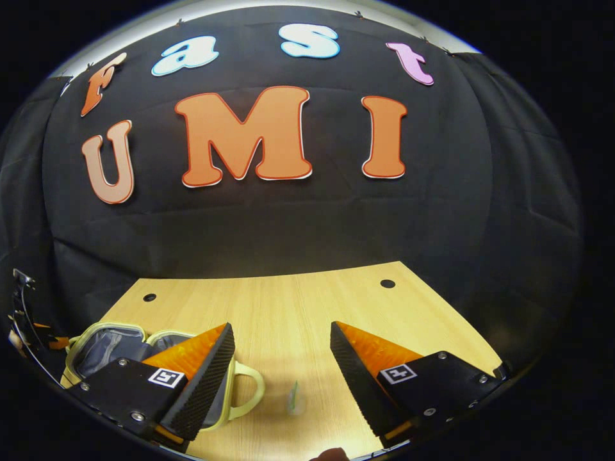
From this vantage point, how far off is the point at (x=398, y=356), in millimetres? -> 90
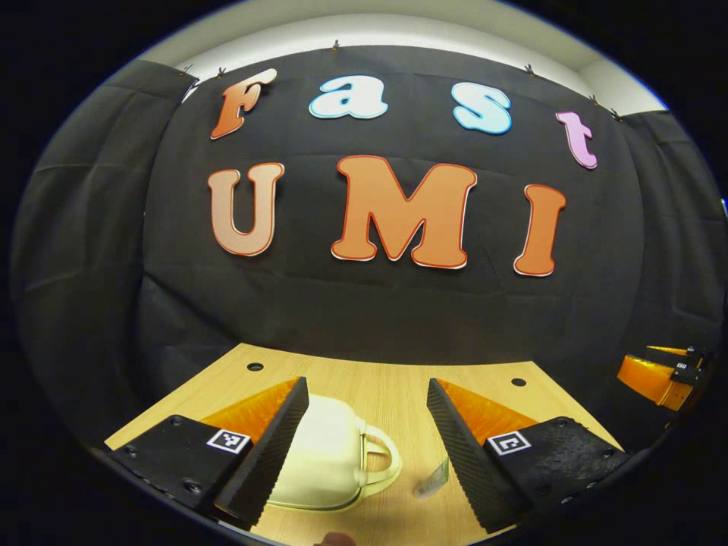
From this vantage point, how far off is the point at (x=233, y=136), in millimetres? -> 608
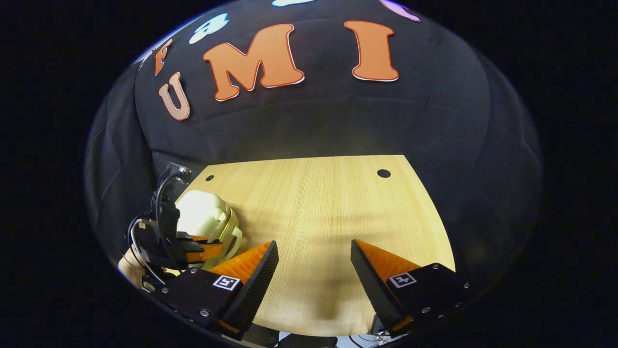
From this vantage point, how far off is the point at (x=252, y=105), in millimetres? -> 515
